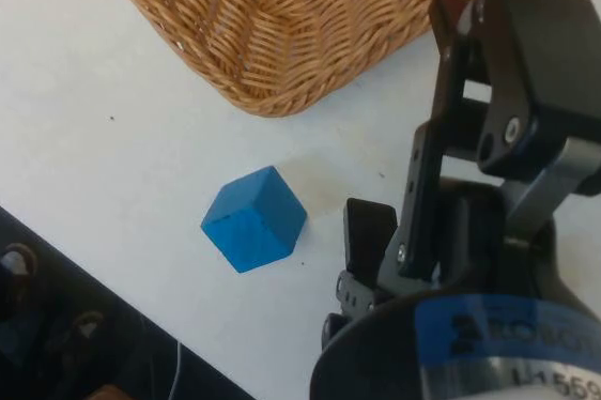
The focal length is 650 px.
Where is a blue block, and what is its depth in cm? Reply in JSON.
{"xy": [253, 219], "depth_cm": 44.2}
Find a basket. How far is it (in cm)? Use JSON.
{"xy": [282, 19], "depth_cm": 39.2}
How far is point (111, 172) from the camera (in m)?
0.518
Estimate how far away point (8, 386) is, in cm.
179.4
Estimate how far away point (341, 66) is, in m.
0.348
